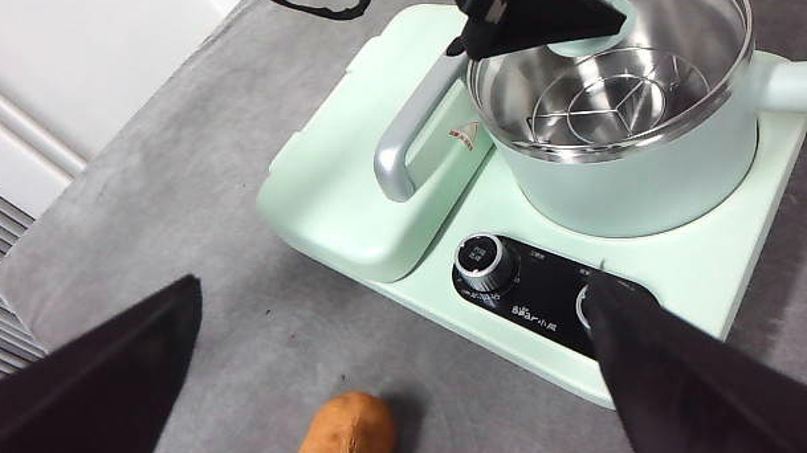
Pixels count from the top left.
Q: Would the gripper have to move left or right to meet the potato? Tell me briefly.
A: That's left.
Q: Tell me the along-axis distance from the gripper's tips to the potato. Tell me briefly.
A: 7.1 inches along the approach axis.
